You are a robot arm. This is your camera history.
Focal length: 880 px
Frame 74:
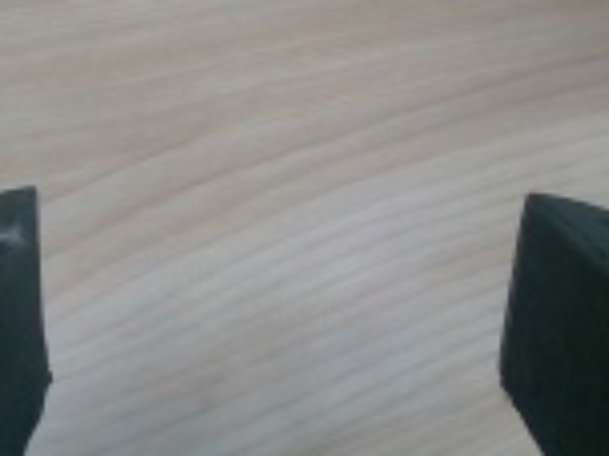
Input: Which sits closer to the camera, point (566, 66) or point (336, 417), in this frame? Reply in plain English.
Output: The nearer one is point (336, 417).
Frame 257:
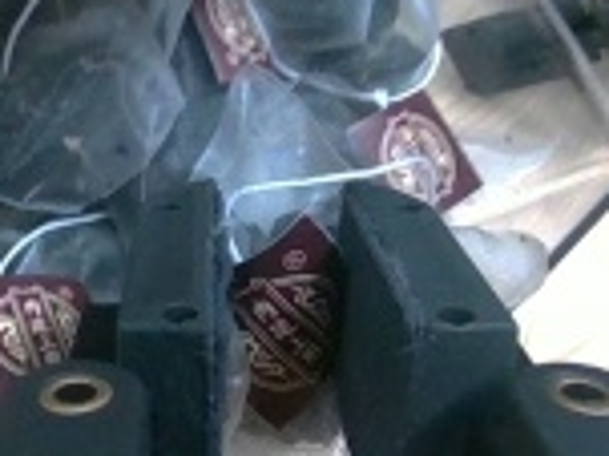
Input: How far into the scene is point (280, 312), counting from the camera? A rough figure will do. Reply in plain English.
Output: Maybe 10 centimeters.
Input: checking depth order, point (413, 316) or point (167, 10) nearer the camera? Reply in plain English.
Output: Point (413, 316) is nearer.
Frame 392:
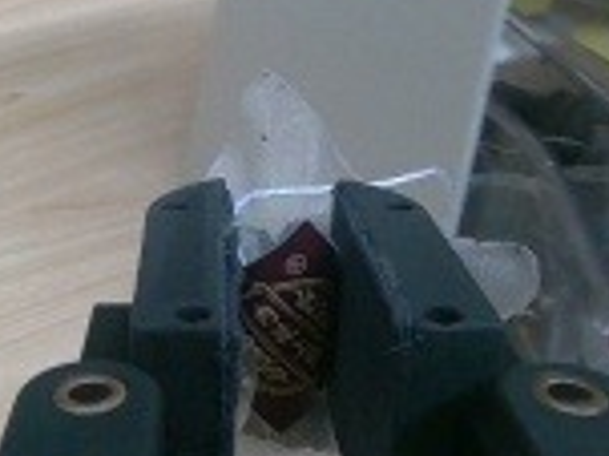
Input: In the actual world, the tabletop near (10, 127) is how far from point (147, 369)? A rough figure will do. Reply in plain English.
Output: It's about 26 centimeters.
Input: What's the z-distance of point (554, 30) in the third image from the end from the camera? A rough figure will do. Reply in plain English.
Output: I'd estimate 28 centimeters.
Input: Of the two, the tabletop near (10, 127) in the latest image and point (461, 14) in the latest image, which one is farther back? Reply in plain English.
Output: The tabletop near (10, 127) in the latest image is further away.
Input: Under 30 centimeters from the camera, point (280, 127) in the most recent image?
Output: Yes
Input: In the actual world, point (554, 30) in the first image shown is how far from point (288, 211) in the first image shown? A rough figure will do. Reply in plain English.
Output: Just about 11 centimeters.
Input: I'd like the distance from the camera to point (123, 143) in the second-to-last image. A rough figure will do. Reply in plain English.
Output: Approximately 12 centimeters.
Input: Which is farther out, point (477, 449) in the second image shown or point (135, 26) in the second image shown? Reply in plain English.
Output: Point (135, 26) in the second image shown sits farther back.
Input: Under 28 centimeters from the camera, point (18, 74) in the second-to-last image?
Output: Yes
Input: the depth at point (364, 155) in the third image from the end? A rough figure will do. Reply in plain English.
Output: 24 centimeters, roughly.
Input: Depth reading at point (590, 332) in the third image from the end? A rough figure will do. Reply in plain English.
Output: Around 9 centimeters.
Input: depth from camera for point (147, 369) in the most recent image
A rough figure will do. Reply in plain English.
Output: About 8 centimeters from the camera.
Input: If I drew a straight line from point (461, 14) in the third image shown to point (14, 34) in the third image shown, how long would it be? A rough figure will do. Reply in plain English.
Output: Approximately 24 centimeters.
